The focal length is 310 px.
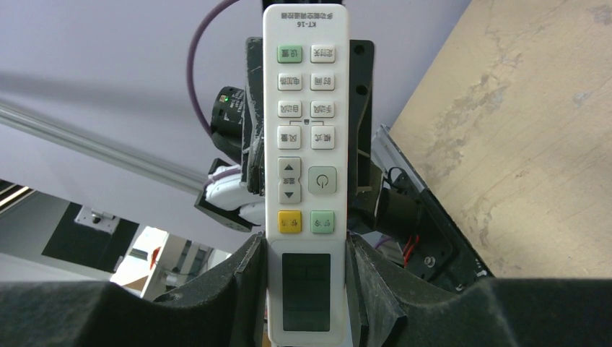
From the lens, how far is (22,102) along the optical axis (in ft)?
2.034

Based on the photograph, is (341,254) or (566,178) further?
(566,178)

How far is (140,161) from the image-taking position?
67.6 cm

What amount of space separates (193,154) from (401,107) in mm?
462

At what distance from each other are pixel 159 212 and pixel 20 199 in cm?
270.7

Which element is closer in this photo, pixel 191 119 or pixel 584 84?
pixel 584 84

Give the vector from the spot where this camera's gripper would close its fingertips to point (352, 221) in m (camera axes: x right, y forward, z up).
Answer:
(0.052, 0.242, -0.028)

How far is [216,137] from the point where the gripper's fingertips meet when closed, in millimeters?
189

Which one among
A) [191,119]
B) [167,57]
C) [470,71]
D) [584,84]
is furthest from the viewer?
[191,119]

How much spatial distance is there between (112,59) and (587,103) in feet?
2.356

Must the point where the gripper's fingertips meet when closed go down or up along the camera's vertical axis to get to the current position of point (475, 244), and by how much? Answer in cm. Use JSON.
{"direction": "down", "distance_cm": 4.9}

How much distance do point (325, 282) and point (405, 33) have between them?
581mm

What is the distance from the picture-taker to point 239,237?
0.919 metres

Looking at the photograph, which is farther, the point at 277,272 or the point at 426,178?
the point at 426,178

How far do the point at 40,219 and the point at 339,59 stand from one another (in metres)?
3.395

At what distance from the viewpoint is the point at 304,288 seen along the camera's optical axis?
0.458ft

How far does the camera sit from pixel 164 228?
34.78 inches

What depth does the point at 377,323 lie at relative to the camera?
0.079 meters

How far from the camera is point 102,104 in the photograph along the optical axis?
0.627 meters

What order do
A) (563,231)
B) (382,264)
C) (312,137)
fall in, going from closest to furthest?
(382,264)
(312,137)
(563,231)

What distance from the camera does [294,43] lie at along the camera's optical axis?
12.8 cm

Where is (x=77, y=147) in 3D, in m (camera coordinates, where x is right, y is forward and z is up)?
(-0.492, 0.650, 0.063)

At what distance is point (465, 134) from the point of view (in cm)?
43.7

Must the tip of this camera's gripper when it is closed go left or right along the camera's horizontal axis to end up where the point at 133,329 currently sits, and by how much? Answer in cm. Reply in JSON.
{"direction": "left", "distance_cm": 2.1}

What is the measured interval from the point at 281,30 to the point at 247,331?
0.111 metres

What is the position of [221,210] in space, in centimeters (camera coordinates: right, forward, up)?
(-15.4, 53.2, -5.4)

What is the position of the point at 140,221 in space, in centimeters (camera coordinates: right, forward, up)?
(-46.9, 85.0, -11.9)
